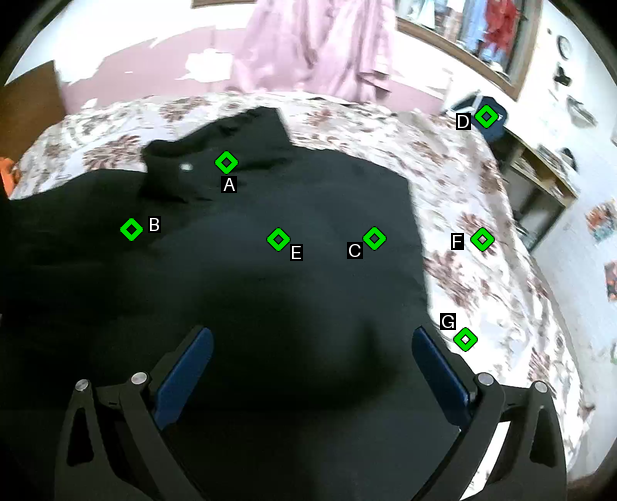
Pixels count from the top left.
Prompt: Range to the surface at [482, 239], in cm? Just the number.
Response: 48.1

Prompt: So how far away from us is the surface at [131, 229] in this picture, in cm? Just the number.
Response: 22.3

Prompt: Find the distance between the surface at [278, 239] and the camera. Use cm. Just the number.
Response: 22.2

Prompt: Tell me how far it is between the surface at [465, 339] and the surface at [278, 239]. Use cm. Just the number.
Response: 25.7

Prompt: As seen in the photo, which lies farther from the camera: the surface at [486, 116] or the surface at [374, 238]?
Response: surface at [486, 116]

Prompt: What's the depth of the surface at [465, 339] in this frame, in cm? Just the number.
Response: 24.2

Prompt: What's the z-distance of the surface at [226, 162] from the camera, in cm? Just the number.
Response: 27.1

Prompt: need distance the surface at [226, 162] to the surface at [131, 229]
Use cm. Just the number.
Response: 14.6

